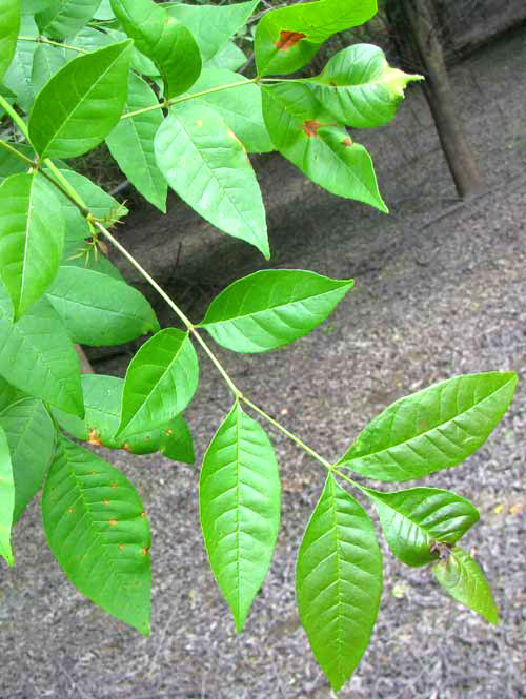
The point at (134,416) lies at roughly 0.433 meters from the camera.
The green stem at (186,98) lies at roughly 0.479 meters from the camera.
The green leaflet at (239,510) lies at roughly 0.421 meters from the camera.
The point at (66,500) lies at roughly 0.494 meters from the camera.
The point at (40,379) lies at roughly 0.454 meters from the camera.
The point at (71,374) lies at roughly 0.455 meters from the camera.
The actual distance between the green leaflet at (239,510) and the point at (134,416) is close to 0.055 meters.
